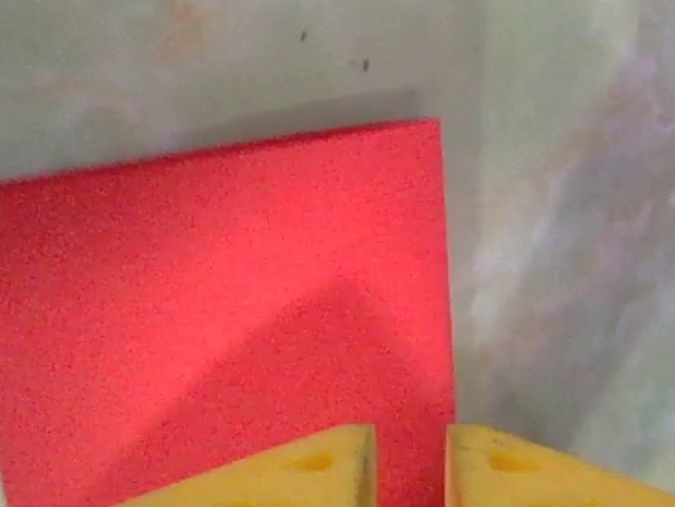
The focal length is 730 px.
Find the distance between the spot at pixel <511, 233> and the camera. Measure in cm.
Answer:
19.5 cm
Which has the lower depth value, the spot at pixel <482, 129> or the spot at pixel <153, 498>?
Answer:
the spot at pixel <153, 498>
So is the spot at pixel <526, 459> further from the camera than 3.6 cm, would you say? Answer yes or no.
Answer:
yes
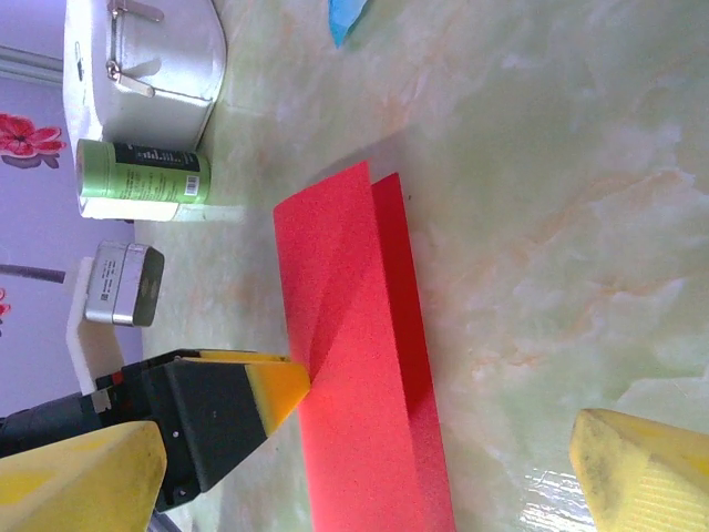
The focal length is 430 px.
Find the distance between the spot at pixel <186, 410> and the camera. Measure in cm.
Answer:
19.1 cm
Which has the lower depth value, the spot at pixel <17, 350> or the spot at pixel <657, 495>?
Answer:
the spot at pixel <657, 495>
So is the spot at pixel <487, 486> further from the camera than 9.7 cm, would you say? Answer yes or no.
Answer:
yes
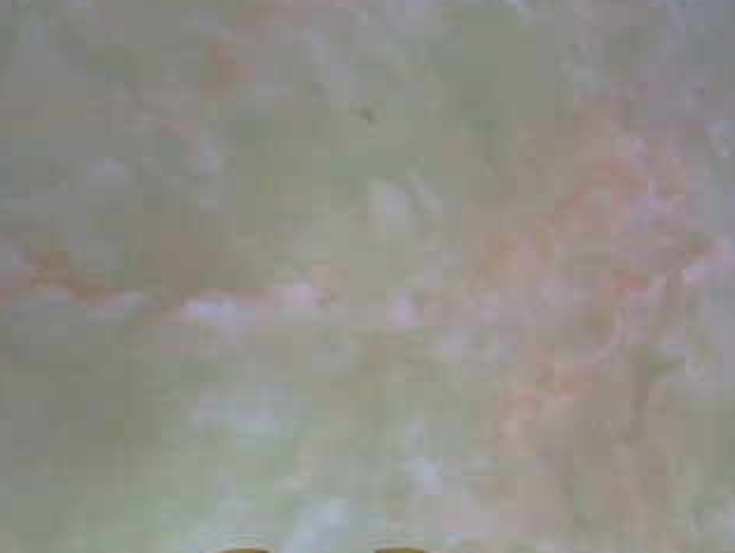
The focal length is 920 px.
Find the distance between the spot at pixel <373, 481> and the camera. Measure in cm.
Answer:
21.9 cm
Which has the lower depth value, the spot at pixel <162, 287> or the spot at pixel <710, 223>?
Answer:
the spot at pixel <162, 287>
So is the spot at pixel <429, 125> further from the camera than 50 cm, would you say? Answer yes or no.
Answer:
no
